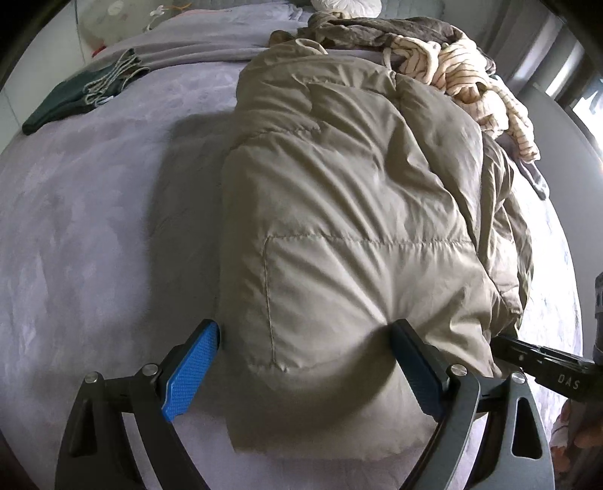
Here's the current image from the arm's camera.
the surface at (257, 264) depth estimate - 10 centimetres
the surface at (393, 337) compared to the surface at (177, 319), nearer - the surface at (393, 337)
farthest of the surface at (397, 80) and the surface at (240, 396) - the surface at (397, 80)
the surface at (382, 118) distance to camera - 12 centimetres
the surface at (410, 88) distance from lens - 13 centimetres
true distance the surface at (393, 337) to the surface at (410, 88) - 18 centimetres
